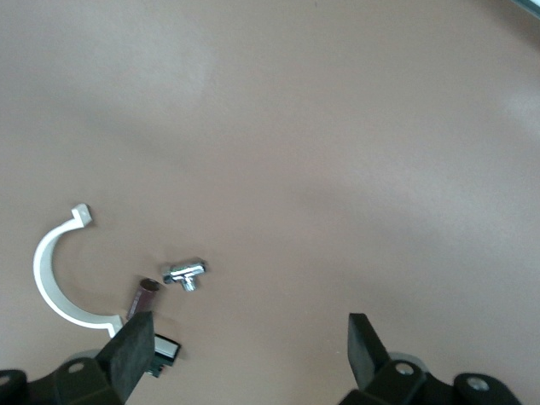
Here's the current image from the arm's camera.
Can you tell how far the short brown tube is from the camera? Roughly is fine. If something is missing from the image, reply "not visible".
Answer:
46 centimeters
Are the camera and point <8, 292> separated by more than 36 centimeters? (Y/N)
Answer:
Y
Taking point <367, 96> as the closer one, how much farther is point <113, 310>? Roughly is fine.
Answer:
7 centimeters
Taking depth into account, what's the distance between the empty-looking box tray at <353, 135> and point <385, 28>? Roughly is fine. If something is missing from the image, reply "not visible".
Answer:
not visible
